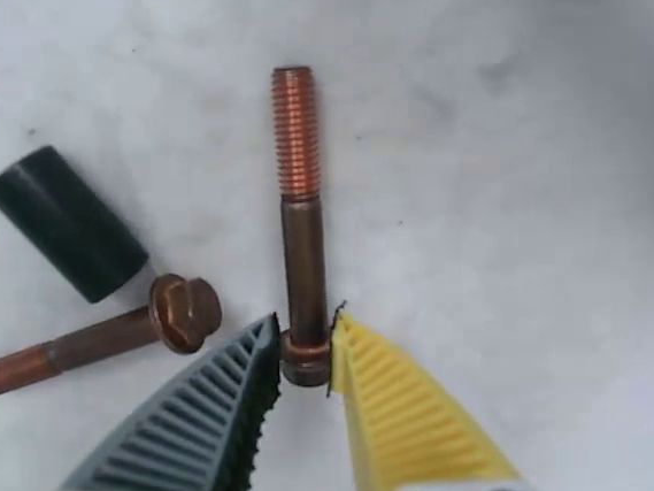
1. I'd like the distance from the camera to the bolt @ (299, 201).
I'd say 4.8 inches.
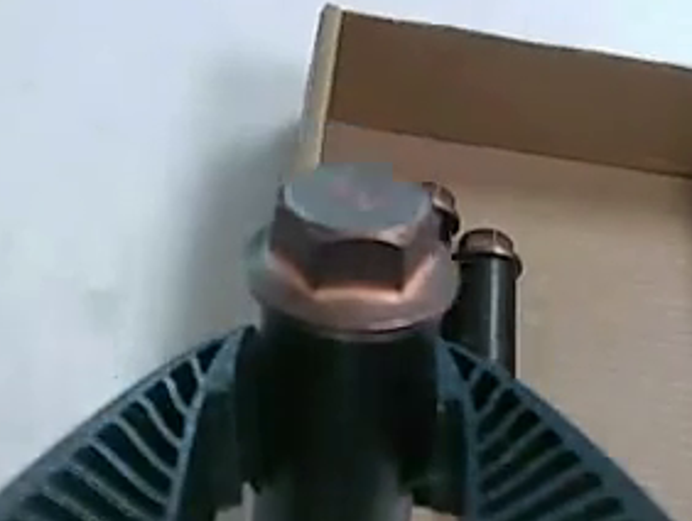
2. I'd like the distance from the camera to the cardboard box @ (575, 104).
I'd say 12.2 inches.
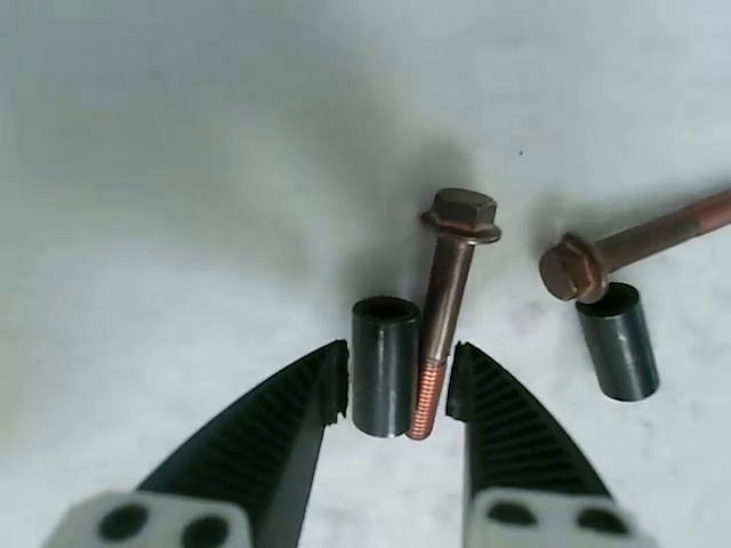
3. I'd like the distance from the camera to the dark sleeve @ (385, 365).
I'd say 5.0 inches.
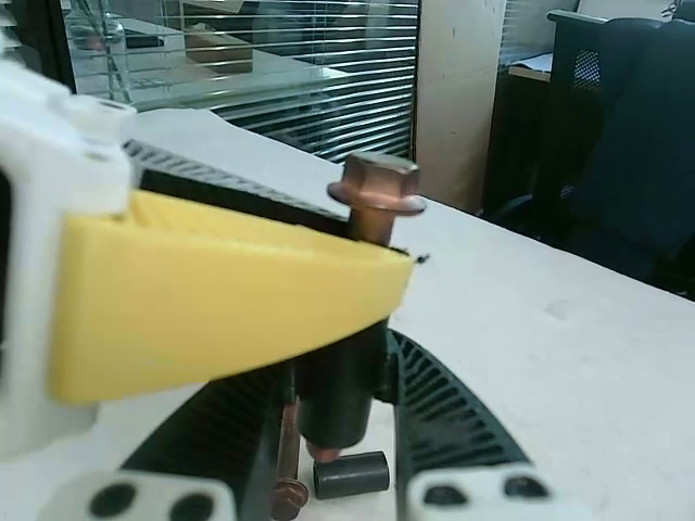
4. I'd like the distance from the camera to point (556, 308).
I'd say 16.3 inches.
